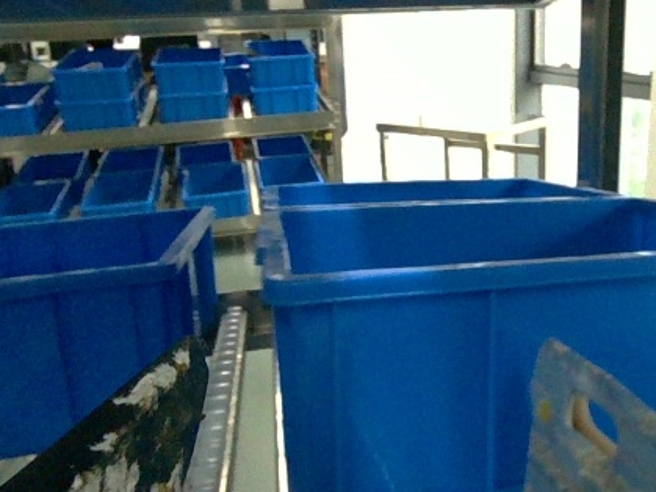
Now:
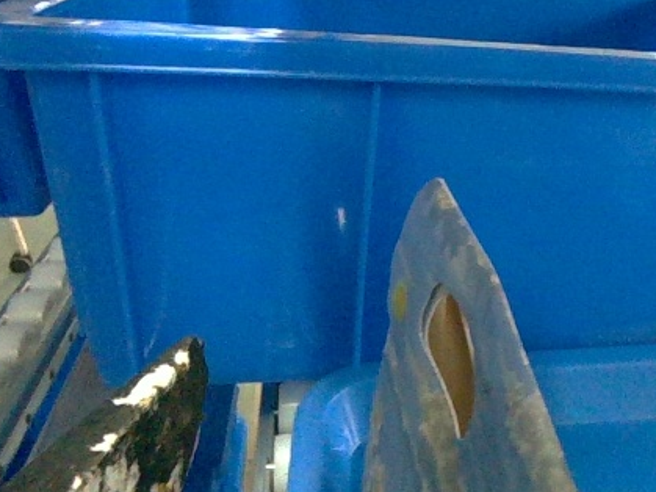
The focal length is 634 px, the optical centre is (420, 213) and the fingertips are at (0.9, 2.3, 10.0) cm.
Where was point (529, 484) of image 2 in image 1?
out of view
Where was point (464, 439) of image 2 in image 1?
[614, 456]
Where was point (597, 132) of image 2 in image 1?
[619, 307]
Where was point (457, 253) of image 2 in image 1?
[581, 371]
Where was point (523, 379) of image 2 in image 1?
[642, 408]
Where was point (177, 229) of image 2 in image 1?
[375, 405]
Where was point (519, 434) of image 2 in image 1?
[648, 429]
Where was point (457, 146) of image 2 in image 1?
[537, 326]
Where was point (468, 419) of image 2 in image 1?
[615, 445]
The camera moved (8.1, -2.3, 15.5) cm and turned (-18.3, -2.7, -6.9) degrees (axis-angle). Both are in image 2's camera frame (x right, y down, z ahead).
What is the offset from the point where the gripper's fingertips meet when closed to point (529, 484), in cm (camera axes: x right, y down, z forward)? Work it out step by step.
In image 1: out of view, so can't triangulate
Estimated depth ≈ 10.5 cm
Right of the camera = (x - centre x) * depth / focal length = (529 - 420) * 10.5 / 634 = 1.8 cm
Down from the camera = (y - centre y) * depth / focal length = (484 - 213) * 10.5 / 634 = 4.5 cm
From the fingertips = (right, down, depth) - fingertips = (1.8, 4.5, 10.5) - (0.9, 2.3, 10.0) = (0.9, 2.2, 0.5) cm
If I closed now, would that point be between the fingertips? no
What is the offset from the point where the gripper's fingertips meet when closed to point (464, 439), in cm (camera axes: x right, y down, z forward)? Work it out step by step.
In image 1: (614, 456)
Lens distortion: small
Without the rotation = (614, 456) rotated by (18.3, 2.7, 6.9) degrees = (615, 266)
Disparity in y = 266 - 439 = -173 px
Pixels from centre = 266 - 213 = 53 px
Depth = (focal length * move down - pixels from centre * move ahead) / disparity = (634 * (-2.3) - 53 * 15.5) / (-173) = (-1458.2 - 821.5) / (-173) = -2279.7 / (-173) = 13.2 cm
Right of the camera = (x - centre x) * depth / focal length = (464 - 420) * 13.2 / 634 = 0.9 cm
Down from the camera = (y - centre y) * depth / focal length = (439 - 213) * 13.2 / 634 = 4.7 cm
From the fingertips = (right, down, depth) - fingertips = (0.9, 4.7, 13.2) - (0.9, 2.3, 10.0) = (0.0, 2.4, 3.2) cm
If I closed now, would that point be between the fingertips? no
